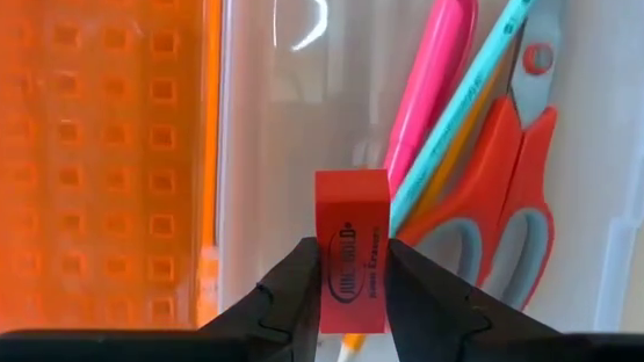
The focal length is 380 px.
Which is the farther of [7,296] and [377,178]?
[7,296]

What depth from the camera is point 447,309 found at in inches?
2.58

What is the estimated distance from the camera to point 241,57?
0.473 feet

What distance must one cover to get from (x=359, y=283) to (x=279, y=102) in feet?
0.255

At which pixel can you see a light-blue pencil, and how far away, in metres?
(472, 86), 0.128 metres

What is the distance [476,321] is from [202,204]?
0.114 metres

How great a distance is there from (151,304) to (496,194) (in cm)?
13.9

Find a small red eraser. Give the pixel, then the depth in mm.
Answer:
(353, 214), 93 mm

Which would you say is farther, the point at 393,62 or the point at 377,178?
the point at 393,62

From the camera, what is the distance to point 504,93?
0.132 meters

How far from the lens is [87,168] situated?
0.145 meters

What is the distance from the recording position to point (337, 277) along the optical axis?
100 millimetres

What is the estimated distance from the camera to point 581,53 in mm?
151

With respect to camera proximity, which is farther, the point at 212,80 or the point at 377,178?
the point at 212,80

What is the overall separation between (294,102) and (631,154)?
0.466 feet

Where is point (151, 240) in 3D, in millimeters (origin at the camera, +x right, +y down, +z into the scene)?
(-67, 24, 148)

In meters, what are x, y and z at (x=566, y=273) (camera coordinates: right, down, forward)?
(0.105, 0.040, 0.158)

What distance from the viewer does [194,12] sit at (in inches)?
5.57

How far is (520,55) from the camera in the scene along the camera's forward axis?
0.132 metres

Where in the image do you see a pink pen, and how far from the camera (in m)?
(432, 86), 0.131 m
